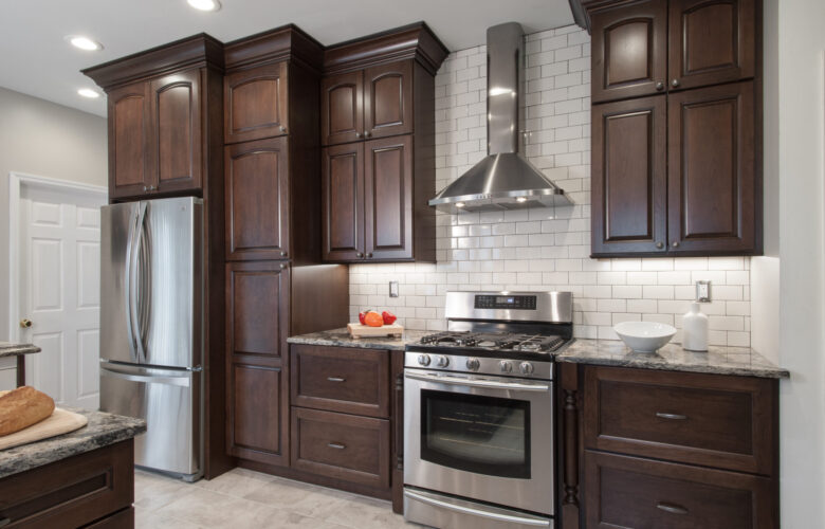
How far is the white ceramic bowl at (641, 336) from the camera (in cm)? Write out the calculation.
Edges: (613, 329), (676, 329)
Actual span ≈ 30.4 cm
Span in pixels = 676 - 613 = 63 px
Focal length ≈ 490 px
Distance = focal length · actual span / span in pixels = 490 · 30.4 / 63 = 236.4 cm
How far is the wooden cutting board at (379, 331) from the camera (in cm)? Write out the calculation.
Edges: (347, 330), (404, 330)
Actual span ≈ 33.9 cm
Span in pixels = 404 - 347 = 57 px
Distance = focal length · actual span / span in pixels = 490 · 33.9 / 57 = 291.4 cm
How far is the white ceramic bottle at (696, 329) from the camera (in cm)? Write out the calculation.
Edges: (694, 301), (694, 351)
Actual span ≈ 24.6 cm
Span in pixels = 351 - 301 = 50 px
Distance = focal length · actual span / span in pixels = 490 · 24.6 / 50 = 241.1 cm
